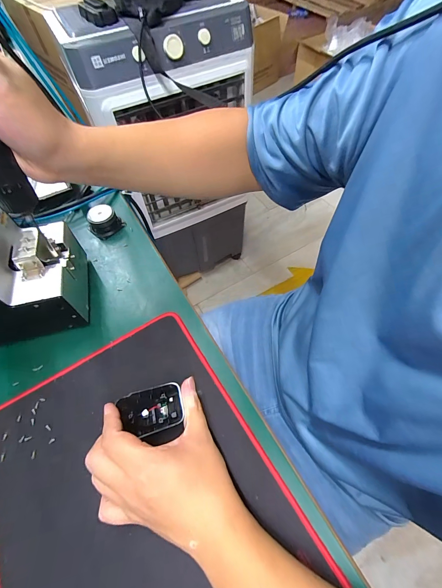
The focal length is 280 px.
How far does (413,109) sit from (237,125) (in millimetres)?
185

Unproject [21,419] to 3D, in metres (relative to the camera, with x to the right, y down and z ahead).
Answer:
(-0.230, 0.145, 0.328)

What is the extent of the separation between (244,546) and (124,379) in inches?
8.65

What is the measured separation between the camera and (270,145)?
32.6cm

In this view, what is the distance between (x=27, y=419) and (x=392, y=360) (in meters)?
0.40

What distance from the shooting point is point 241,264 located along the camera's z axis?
1326 mm

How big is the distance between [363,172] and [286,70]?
2423 mm

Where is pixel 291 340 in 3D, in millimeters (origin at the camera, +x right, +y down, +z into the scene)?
(105, 69, 422)

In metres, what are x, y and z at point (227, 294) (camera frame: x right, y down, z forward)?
(0.028, 0.000, 1.253)

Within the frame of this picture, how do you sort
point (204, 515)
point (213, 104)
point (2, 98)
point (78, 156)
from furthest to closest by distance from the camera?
point (213, 104)
point (78, 156)
point (204, 515)
point (2, 98)

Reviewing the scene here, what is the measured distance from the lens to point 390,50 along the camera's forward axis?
8.79 inches

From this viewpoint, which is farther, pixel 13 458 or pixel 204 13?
pixel 204 13

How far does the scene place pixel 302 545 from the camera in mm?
261

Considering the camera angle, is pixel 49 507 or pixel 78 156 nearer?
pixel 78 156

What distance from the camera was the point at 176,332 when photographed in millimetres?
387

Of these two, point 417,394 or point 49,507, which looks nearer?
point 417,394

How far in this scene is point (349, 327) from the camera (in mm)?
310

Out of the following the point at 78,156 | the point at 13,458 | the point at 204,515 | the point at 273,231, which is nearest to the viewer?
the point at 204,515

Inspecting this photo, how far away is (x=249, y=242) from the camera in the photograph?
4.481 feet

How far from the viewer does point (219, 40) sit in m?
0.63

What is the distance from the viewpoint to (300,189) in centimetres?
36.7

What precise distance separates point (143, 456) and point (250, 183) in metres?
0.34

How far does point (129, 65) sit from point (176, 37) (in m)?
0.11
